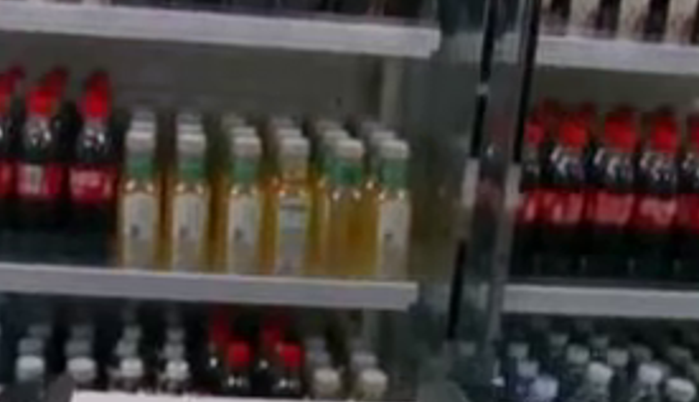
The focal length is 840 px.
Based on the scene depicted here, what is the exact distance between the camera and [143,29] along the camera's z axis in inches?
42.97

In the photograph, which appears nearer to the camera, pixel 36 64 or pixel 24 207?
pixel 24 207

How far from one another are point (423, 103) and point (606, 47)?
10.25 inches

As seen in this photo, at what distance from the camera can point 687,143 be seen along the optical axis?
1.374 metres

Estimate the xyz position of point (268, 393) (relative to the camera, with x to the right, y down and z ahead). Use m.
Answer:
(-0.122, 0.280, 1.227)

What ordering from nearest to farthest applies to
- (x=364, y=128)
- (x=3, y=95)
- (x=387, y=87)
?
(x=3, y=95), (x=364, y=128), (x=387, y=87)

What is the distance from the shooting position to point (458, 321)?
1.186 meters

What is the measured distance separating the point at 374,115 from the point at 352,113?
0.040 m

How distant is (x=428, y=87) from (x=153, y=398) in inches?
29.14

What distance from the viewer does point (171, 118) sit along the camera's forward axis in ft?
4.412

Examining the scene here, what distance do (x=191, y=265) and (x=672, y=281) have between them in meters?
0.726

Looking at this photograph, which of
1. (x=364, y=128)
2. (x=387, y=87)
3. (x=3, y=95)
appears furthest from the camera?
(x=387, y=87)

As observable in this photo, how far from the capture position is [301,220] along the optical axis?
1195 millimetres

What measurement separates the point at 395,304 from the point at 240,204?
26.2 centimetres

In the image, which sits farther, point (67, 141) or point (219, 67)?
point (219, 67)

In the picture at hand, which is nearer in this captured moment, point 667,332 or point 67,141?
point 67,141

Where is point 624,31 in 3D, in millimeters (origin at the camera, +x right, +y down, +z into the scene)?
(389, -245, 1299)

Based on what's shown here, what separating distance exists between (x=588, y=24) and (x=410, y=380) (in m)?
0.577

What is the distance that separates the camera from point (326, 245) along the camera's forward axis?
122.1 cm

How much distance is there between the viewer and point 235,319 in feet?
4.321

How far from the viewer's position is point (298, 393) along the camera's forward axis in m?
1.229

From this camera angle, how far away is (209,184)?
119.3 cm

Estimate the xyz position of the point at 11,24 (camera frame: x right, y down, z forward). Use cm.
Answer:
(-45.0, -23.6, 105.8)
